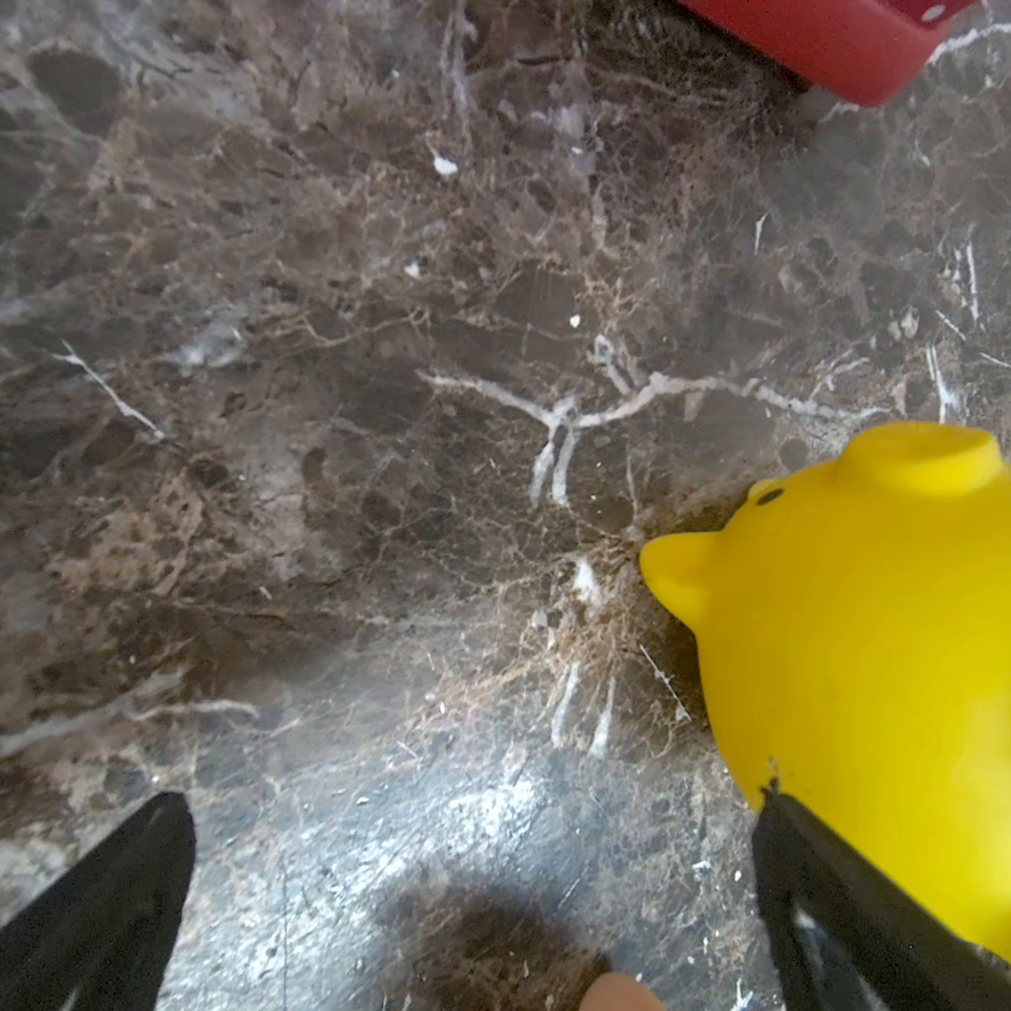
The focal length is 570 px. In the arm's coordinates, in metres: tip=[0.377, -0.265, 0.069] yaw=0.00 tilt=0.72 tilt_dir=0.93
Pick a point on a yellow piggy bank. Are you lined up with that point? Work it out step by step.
Yellow piggy bank: pixel (948, 640)
Where the gripper would land, going straight down: (370, 734)
Error right in the picture ≈ 0.091 m
Error up in the picture ≈ 0.026 m
Picture right, in the arm's axes = (cos(yaw), sin(yaw)) = (cos(0.00), sin(0.00)) = (1.000, 0.000)
Picture up, in the arm's axes = (-sin(yaw), cos(yaw)) = (0.000, 1.000)
Move = error right × picture right + error up × picture up = 0.091 × (1.000, 0.000) + 0.026 × (0.000, 1.000) = (0.091, 0.026) m
Goal = tip + move = (0.377, -0.265) + (0.091, 0.026) = (0.468, -0.239) m
Distance to move = √(0.091² + 0.026²) = 0.095 m
Lined up (within 0.02 m)? 0.095 ≥ 0.02, so no
